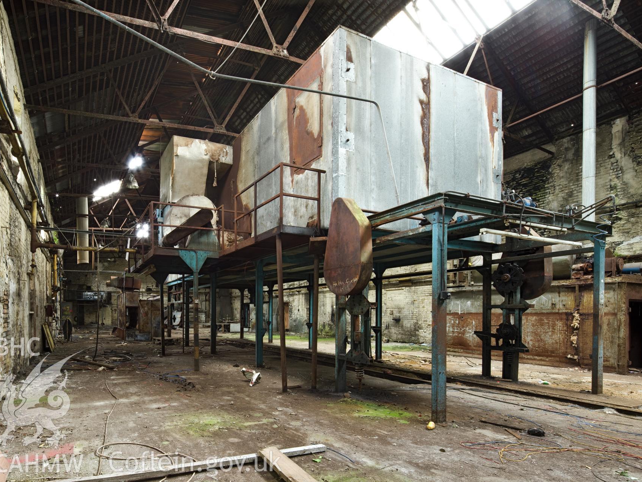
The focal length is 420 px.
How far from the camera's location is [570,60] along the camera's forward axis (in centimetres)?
1272

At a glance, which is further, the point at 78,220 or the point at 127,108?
the point at 78,220

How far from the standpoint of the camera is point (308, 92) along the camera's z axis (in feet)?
27.6

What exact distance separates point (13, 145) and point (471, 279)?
44.7 ft

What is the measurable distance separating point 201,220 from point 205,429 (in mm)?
6399

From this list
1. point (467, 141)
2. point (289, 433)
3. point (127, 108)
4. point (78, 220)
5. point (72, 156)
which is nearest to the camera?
point (289, 433)

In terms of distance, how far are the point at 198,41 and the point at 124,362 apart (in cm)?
1026

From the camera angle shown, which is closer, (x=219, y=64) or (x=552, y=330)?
(x=552, y=330)

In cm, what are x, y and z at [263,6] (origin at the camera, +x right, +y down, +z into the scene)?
(-168, -689, 1254)

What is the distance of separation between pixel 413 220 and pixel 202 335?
17674 mm

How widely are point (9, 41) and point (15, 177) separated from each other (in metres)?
2.58

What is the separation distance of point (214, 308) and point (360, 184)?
8097 millimetres

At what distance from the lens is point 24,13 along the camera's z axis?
8.47 meters

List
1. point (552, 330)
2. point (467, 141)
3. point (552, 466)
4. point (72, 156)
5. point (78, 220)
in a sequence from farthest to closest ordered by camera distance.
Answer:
point (78, 220) > point (72, 156) > point (552, 330) > point (467, 141) > point (552, 466)

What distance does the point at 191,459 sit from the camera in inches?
164

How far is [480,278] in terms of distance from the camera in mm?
13192

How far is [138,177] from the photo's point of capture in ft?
73.5

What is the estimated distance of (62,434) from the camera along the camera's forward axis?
5.03 metres

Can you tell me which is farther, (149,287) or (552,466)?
(149,287)

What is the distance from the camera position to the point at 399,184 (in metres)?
8.03

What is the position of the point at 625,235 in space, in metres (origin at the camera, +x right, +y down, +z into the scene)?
(9.20, -0.18, 12.56)

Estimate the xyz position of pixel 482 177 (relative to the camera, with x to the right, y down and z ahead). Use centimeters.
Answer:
(351, -137, 910)

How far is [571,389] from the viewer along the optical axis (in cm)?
763
